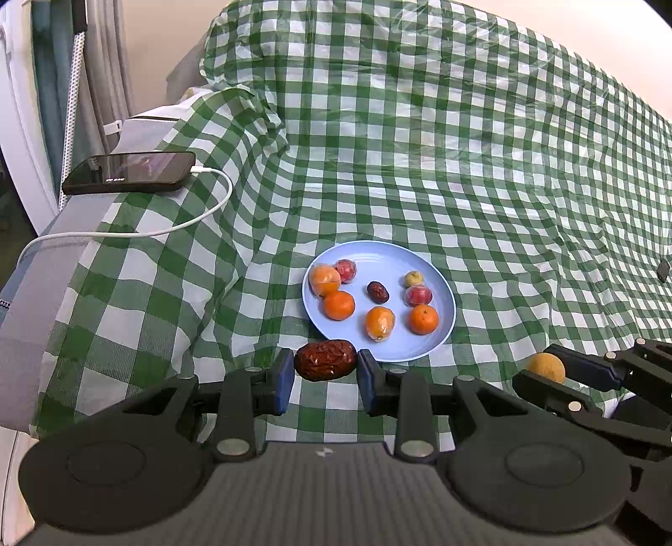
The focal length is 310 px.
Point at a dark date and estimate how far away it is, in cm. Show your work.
Position in the image: (377, 292)
Edges: (368, 284), (386, 301)
Size in pixels = √((386 − 368)² + (301 − 284)²) = 25 px
Actual size ≈ 3.2 cm
Depth = focal length × actual size / size in pixels = 310 × 3.2 / 25 = 39.7 cm
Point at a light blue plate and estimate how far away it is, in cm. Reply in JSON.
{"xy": [424, 269], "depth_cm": 43.4}
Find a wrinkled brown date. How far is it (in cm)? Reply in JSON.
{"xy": [326, 360], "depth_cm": 12.9}
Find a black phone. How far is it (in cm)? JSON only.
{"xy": [130, 173], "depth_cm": 27.7}
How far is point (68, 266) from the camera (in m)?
0.189
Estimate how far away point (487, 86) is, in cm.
52.9
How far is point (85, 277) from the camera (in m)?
0.191
